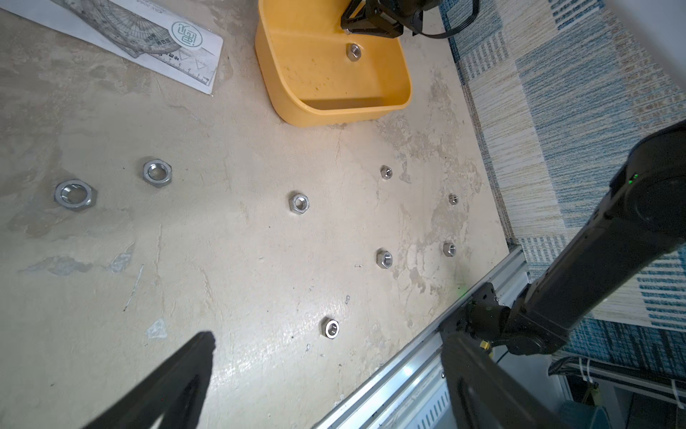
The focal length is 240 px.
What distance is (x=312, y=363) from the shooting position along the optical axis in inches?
11.91

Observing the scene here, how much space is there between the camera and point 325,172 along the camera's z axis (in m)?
0.357

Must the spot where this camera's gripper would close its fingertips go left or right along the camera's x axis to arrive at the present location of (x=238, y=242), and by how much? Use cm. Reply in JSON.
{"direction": "left", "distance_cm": 11.0}

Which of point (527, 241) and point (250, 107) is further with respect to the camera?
point (527, 241)

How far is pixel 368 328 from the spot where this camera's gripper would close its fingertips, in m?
0.289

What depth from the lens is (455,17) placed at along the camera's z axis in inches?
26.35

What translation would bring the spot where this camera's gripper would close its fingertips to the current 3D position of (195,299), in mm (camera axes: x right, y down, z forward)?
(-142, 38, 153)

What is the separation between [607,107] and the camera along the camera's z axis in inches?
18.77

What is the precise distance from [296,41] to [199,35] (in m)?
0.132

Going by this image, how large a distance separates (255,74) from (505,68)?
1.999ft

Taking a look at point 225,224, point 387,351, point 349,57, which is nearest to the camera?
point 225,224

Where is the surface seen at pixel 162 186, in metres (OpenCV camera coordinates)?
(-0.176, -0.021, 0.248)

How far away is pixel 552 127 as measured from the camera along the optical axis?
54.5 cm

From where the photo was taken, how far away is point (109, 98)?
236 mm

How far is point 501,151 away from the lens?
632mm

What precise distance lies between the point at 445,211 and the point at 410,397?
1.042ft

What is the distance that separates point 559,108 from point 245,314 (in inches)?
28.58

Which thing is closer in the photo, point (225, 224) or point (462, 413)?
point (462, 413)

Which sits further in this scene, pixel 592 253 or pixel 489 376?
pixel 592 253

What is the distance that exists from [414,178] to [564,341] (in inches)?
12.47

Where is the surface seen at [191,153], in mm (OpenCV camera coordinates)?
(-157, -57, 267)

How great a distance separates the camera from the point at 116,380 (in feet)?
0.683

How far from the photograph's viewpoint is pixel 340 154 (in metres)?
0.378

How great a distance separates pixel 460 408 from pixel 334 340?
263mm

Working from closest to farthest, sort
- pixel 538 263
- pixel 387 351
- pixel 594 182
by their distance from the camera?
pixel 387 351 → pixel 594 182 → pixel 538 263

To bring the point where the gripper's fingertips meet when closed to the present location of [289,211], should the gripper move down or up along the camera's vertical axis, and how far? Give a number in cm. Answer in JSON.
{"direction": "up", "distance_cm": 4.6}

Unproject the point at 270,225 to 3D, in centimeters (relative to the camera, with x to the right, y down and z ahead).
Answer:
(-7.9, 2.0, 30.1)
